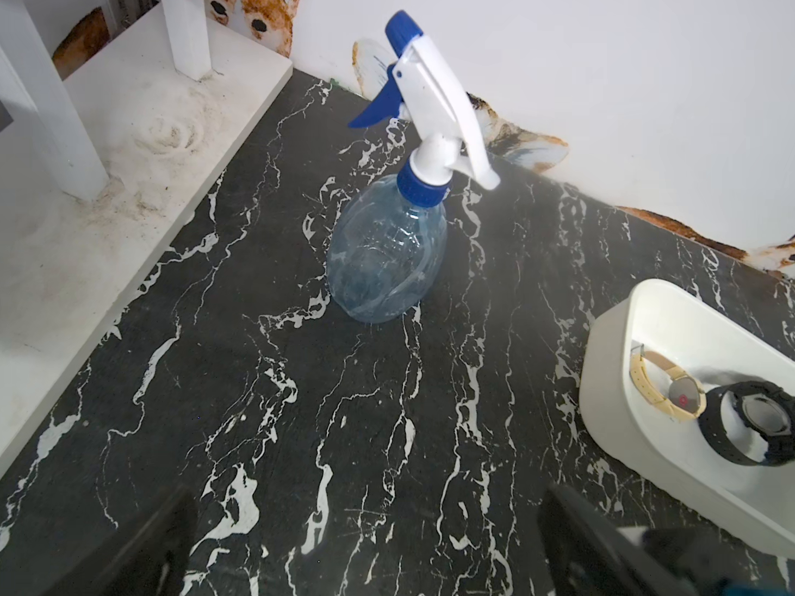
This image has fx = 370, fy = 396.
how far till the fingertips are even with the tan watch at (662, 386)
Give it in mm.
222 mm.

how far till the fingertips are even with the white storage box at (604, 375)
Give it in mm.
183 mm.

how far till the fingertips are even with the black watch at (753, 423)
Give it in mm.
183 mm.

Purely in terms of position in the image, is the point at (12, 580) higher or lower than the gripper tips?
Lower.

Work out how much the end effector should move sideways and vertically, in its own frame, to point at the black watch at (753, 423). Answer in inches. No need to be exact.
14 in to the right / 6 in down.

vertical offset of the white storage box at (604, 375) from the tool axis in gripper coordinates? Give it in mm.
105 mm down.

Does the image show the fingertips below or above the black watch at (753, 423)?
Below.

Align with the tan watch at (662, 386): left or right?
Right.

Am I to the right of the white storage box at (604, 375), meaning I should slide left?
No.

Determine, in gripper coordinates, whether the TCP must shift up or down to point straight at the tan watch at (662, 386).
Down.

